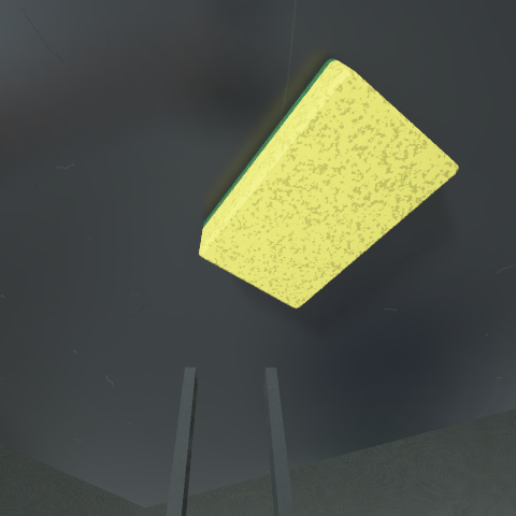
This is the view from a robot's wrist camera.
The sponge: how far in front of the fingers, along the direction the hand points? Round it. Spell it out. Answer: Nine centimetres.
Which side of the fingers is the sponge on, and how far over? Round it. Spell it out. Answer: Right four centimetres.
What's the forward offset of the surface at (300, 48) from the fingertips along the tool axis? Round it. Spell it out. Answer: Twelve centimetres.
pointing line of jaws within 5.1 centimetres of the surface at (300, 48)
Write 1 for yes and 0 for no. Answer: 0
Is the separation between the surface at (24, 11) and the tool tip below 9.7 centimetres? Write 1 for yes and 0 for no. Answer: 0
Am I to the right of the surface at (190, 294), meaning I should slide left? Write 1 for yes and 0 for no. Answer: 1
